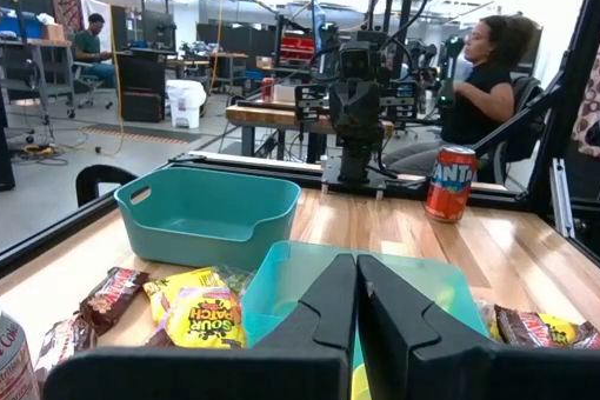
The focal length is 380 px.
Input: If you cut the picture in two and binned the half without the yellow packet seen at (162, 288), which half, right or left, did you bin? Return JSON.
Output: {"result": "right"}
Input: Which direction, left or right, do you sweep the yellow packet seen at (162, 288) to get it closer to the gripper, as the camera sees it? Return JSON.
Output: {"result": "right"}
